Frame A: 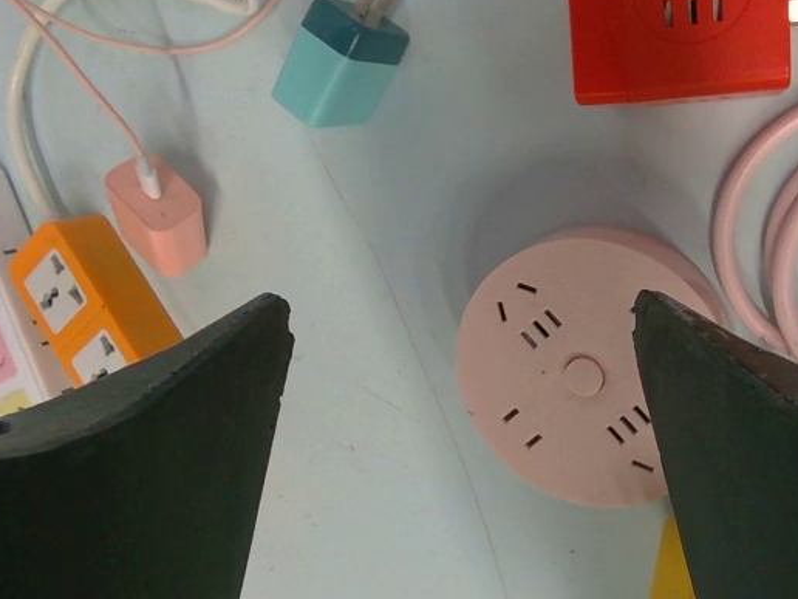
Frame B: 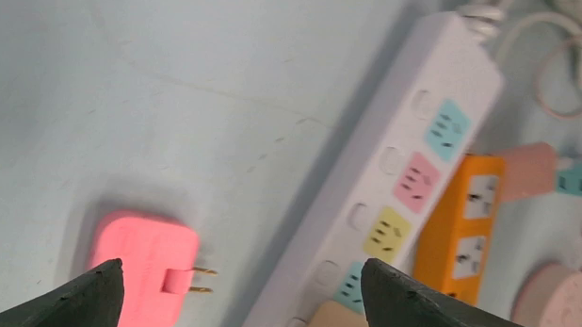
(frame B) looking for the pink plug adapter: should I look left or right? Left
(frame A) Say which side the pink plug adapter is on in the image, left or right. Left
